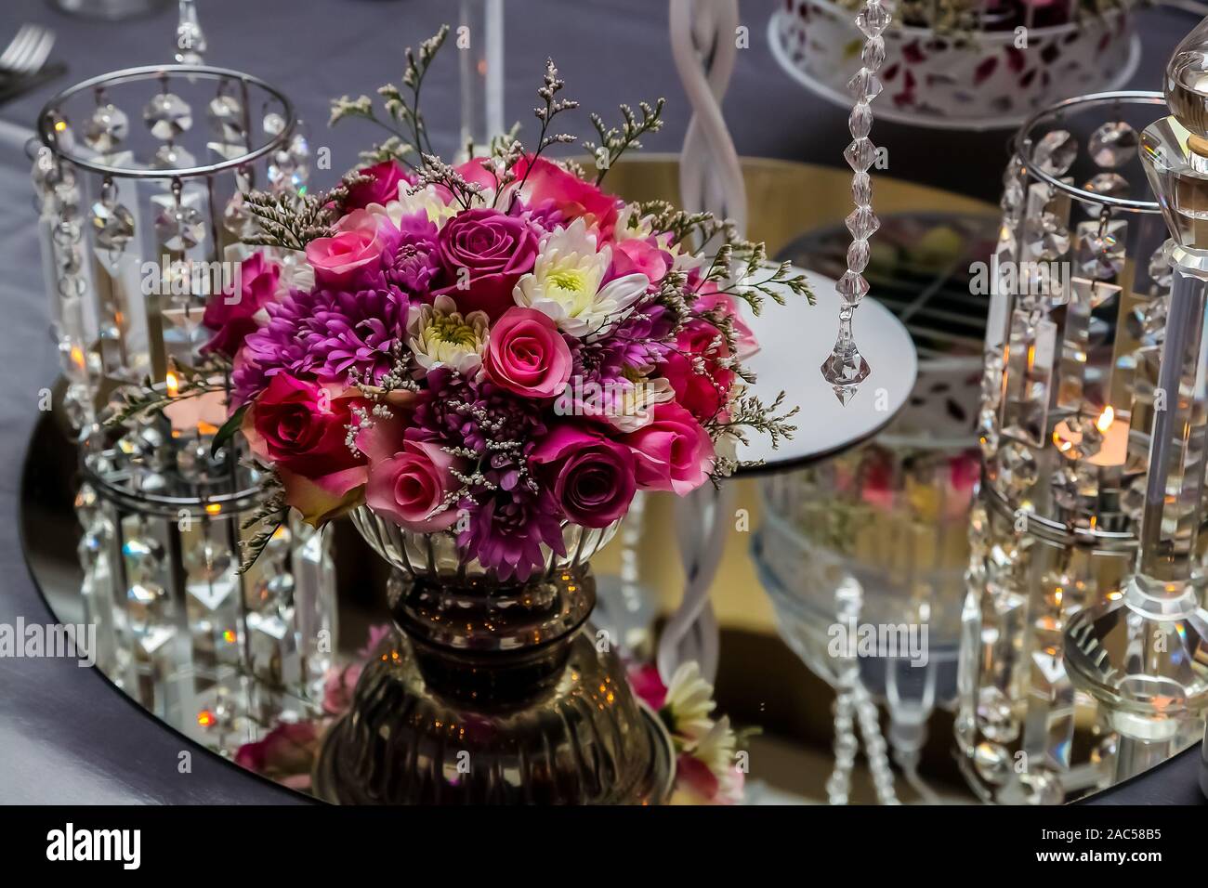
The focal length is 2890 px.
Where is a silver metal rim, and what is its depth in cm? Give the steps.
Position in the image: (156, 75)
Endpoints: (37, 124), (294, 116)
Size in pixels = sqrt((294 - 37)**2 + (124 - 116)**2) = 257 px
Actual size ~ 12.8 cm
Depth = focal length * actual size / size in pixels = 2890 * 12.8 / 257 = 143.9 cm
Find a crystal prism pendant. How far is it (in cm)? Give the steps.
Position in the image: (845, 370)
Endpoints: (845, 406), (846, 340)
Size in pixels = sqrt((846 - 845)**2 + (406 - 340)**2) = 66 px
Actual size ~ 2.7 cm
Depth = focal length * actual size / size in pixels = 2890 * 2.7 / 66 = 118.2 cm
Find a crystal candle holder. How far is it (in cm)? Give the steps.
Position in the image: (1076, 321)
Endpoints: (1062, 531), (1087, 97)
Size in pixels = sqrt((1087 - 1062)**2 + (531 - 97)**2) = 435 px
Actual size ~ 20.7 cm
Depth = focal length * actual size / size in pixels = 2890 * 20.7 / 435 = 137.5 cm
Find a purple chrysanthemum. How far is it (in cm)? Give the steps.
Position in the image: (498, 464)
Endpoints: (442, 368), (531, 570)
Size in pixels = sqrt((531 - 442)**2 + (570 - 368)**2) = 221 px
Actual size ~ 9.0 cm
Depth = focal length * actual size / size in pixels = 2890 * 9.0 / 221 = 117.7 cm
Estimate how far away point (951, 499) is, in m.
1.434
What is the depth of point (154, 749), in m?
1.261
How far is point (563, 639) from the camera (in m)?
1.285
